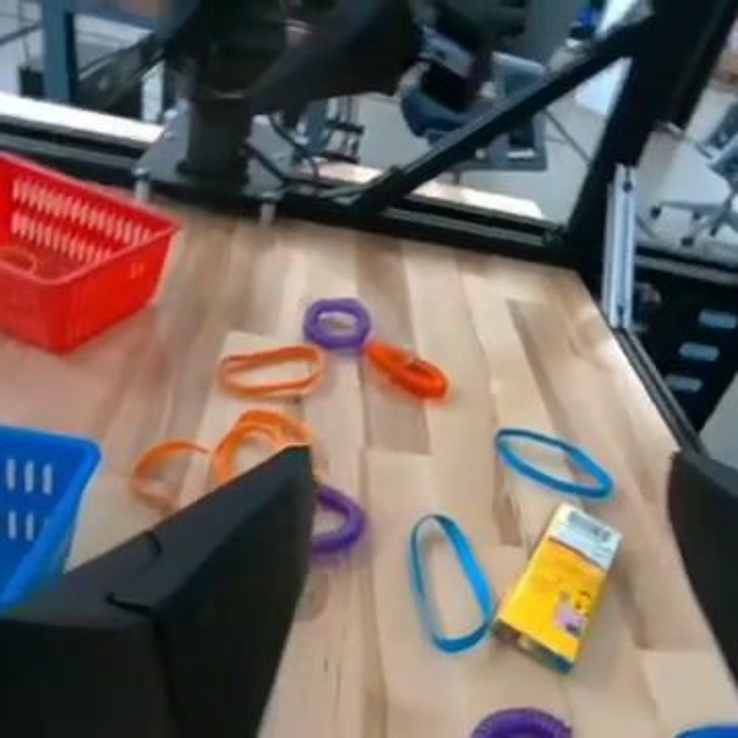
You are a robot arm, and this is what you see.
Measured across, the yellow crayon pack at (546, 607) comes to 4 centimetres.
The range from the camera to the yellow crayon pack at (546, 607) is 30 centimetres.
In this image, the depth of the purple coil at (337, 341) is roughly 46 centimetres.
